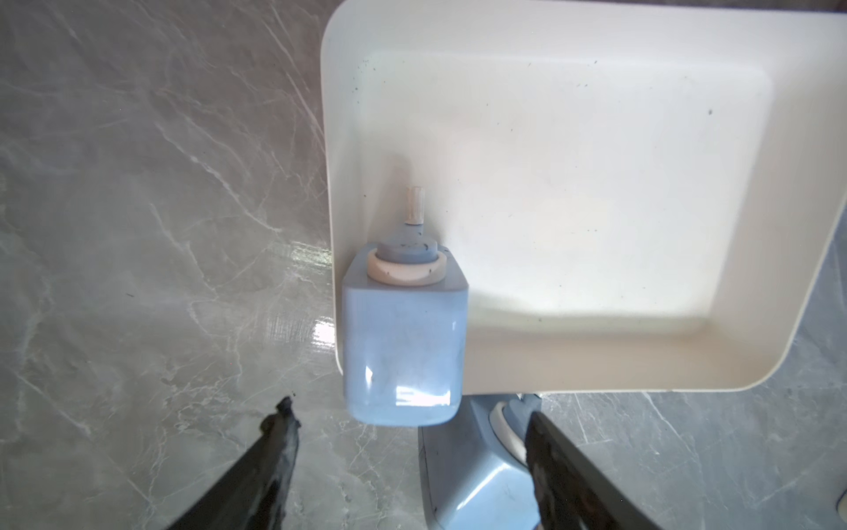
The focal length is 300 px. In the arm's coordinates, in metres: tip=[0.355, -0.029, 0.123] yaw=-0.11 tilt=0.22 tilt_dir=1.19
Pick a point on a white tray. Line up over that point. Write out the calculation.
White tray: at (622, 146)
Where the gripper would land: (411, 372)
Offset right in the picture ~ 0.133 m
Offset up in the picture ~ 0.090 m
Picture right, in the arm's axes = (cos(yaw), sin(yaw)) = (cos(-0.11), sin(-0.11)) = (0.994, -0.110)
Picture up, in the arm's axes = (-sin(yaw), cos(yaw)) = (0.110, 0.994)
Move = offset right * picture right + offset up * picture up = 0.133 * (0.994, -0.110) + 0.090 * (0.110, 0.994) = (0.142, 0.075) m
New position = tip + move = (0.355, -0.029) + (0.142, 0.075) = (0.497, 0.046) m
Length of the move = sqrt(0.142**2 + 0.075**2) = 0.161 m
Lined up before the move (within 0.02 m)? 0.161 >= 0.02, so no
